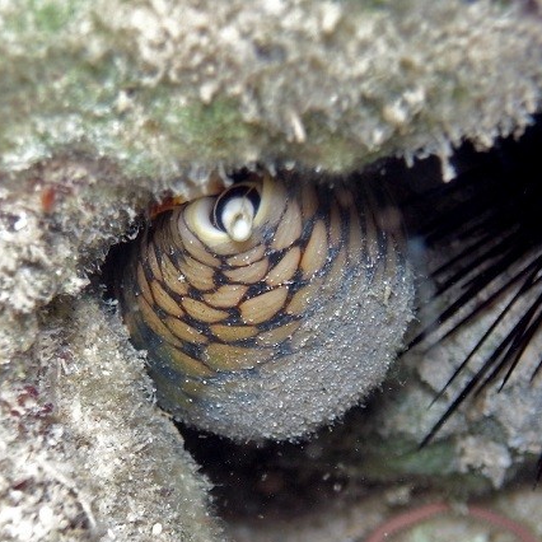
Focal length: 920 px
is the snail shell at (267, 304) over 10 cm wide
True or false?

False.

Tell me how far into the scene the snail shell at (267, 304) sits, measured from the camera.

Roughly 15.2 cm.

